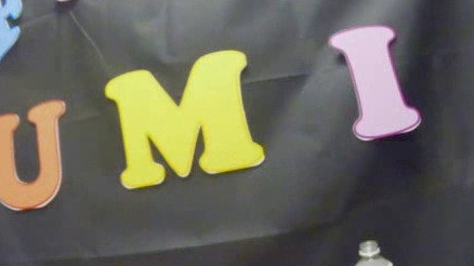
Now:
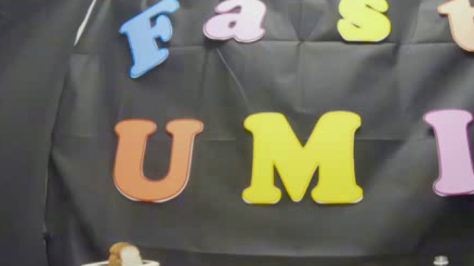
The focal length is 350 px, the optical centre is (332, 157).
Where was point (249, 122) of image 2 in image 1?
[111, 89]
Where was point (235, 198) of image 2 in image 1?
[115, 185]
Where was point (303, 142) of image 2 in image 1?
[177, 99]
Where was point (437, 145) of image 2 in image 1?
[352, 75]
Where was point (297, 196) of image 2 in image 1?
[183, 169]
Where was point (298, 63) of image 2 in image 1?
[161, 4]
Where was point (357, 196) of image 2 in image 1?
[257, 156]
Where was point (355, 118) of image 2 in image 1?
[239, 56]
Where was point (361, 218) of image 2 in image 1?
[269, 184]
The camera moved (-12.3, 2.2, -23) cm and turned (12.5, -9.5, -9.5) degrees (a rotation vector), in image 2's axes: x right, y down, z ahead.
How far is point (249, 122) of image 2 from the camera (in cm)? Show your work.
Match in image 1: (111, 89)
Lens distortion: too large to triangulate
Estimated depth ≈ 102.2 cm
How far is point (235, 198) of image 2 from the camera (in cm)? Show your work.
Match in image 1: (115, 185)
Lens distortion: too large to triangulate
Estimated depth ≈ 96.9 cm
